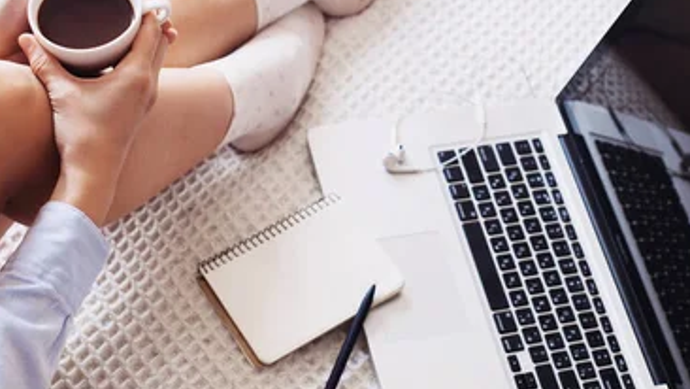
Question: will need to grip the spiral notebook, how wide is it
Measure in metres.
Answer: Approximately 0.11m.

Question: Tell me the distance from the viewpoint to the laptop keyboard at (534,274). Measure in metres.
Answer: Around 1.48m.

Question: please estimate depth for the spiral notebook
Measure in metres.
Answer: It's about 1.47m away.

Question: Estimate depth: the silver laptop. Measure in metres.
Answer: Looks like 1.49m.

